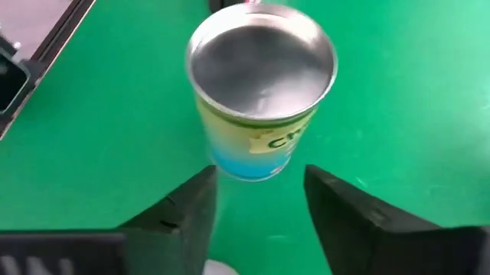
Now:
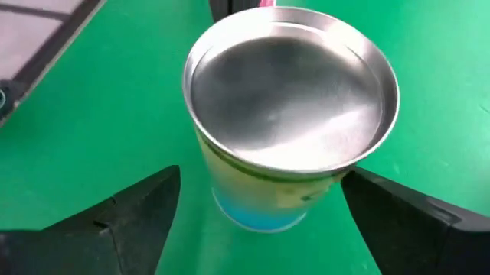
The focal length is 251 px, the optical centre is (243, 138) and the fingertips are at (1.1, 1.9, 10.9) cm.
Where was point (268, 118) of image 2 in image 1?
[251, 89]
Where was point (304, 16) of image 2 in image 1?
[278, 10]
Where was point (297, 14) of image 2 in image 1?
[274, 9]
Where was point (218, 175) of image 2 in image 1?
[218, 134]
